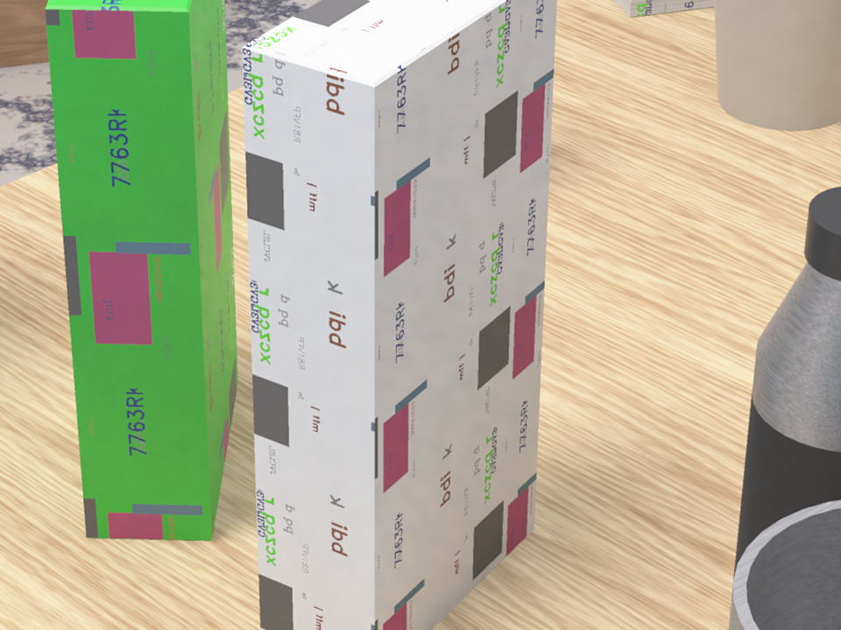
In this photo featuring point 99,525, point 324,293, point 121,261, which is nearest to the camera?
point 324,293

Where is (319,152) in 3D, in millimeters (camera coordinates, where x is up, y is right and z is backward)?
(40, -25, -597)

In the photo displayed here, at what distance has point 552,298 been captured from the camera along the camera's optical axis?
0.86m

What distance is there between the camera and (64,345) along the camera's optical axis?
0.83 m

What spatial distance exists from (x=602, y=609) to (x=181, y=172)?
0.18 metres

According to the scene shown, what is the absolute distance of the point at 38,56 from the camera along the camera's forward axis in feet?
9.06

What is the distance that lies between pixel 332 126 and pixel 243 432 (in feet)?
0.70

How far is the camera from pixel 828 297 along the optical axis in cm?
61.8

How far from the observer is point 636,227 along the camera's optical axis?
2.963ft

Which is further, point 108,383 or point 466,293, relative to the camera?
point 108,383

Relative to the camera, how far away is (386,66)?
585mm

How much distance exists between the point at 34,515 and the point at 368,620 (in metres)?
0.13

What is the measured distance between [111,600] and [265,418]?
94mm

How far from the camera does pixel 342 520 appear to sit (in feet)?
2.14

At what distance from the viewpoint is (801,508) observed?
0.64m

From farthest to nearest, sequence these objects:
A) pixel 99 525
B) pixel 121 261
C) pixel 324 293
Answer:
pixel 99 525 → pixel 121 261 → pixel 324 293

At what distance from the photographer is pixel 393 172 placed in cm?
59.8

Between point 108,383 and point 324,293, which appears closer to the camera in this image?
point 324,293

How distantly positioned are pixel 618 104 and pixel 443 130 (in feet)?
1.27

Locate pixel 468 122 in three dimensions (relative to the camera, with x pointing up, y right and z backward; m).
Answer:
(0.050, 0.012, -0.624)

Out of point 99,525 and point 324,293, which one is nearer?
point 324,293

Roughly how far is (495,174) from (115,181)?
4.23 inches

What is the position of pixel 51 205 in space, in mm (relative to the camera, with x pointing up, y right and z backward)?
(42, -141, -914)
